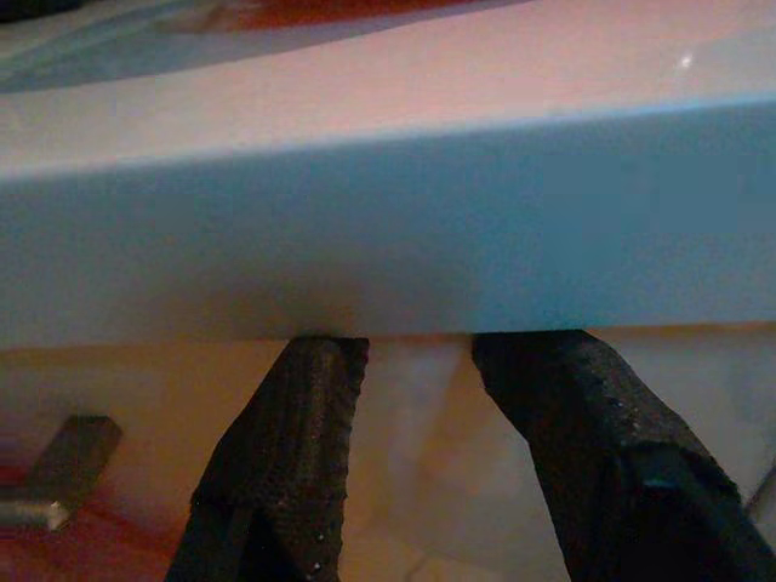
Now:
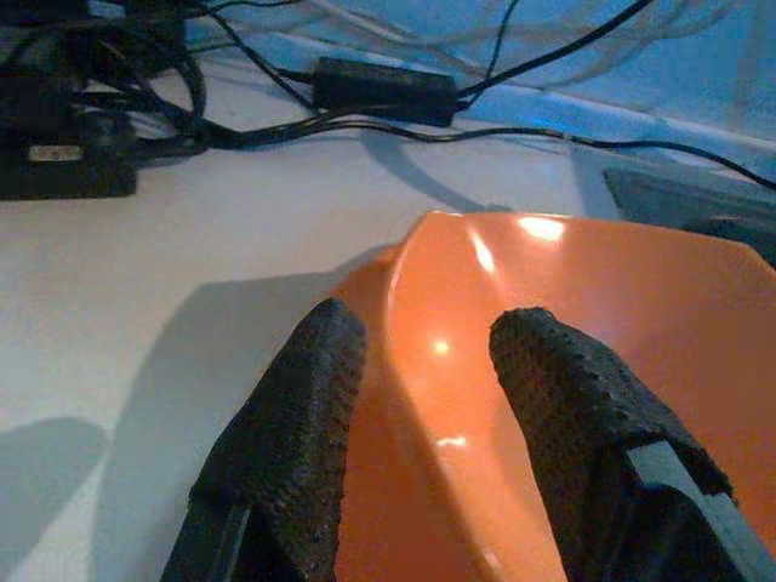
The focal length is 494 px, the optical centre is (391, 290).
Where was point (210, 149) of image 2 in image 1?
out of view
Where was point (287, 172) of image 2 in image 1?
out of view
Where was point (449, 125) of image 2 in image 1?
out of view
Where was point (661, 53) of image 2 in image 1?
out of view
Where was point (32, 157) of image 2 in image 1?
out of view
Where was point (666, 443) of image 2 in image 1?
on the gripper
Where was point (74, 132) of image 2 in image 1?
out of view
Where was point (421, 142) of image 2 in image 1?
out of view
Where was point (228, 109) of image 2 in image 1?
out of view
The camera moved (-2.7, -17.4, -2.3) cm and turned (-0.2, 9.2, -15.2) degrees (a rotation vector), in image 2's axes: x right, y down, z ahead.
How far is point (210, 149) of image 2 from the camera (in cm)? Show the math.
Match in image 1: out of view, so can't triangulate
Depth ≈ 32.3 cm
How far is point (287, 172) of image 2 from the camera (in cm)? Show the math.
Match in image 1: out of view, so can't triangulate
Depth ≈ 32.1 cm
